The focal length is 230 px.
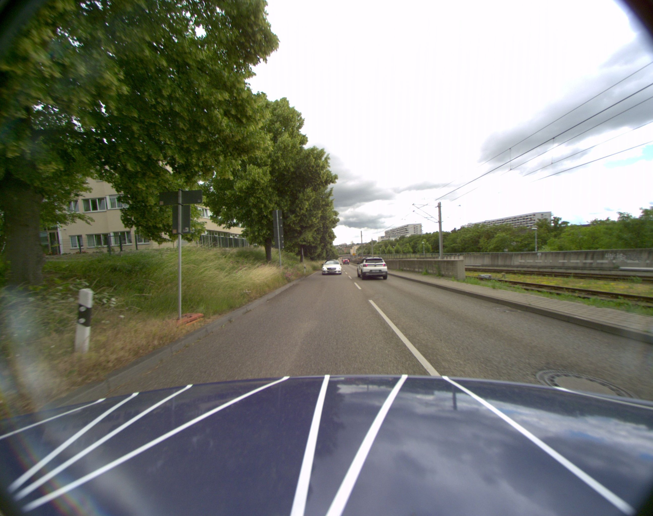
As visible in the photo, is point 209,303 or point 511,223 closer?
point 209,303

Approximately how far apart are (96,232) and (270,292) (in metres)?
25.5

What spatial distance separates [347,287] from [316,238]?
19036mm

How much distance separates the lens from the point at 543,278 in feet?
51.2

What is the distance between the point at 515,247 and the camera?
59.6m

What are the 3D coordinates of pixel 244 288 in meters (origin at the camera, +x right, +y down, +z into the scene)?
(-2.96, 1.00, 8.19)

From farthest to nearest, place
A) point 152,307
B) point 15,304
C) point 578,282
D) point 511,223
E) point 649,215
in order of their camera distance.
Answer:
point 511,223 → point 649,215 → point 578,282 → point 152,307 → point 15,304

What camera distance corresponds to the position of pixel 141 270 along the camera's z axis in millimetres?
8384

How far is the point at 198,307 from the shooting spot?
6.73 meters

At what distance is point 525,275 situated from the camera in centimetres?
1754

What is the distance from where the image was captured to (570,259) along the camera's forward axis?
17.5 meters

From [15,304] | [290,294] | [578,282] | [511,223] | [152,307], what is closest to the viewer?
[15,304]

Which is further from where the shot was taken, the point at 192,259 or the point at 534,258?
the point at 534,258

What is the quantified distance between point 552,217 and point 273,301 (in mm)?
82730

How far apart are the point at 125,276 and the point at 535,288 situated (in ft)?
59.6

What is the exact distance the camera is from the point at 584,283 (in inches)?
497

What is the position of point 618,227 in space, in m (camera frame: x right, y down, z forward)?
(26.84, -3.08, 21.18)

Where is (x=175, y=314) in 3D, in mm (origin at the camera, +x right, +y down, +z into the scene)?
(-4006, 1418, 6016)

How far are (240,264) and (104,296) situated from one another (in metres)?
6.88

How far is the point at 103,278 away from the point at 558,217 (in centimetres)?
8648

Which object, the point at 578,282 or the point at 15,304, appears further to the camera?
the point at 578,282

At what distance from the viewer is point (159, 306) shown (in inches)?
243

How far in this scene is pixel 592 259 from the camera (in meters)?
16.1
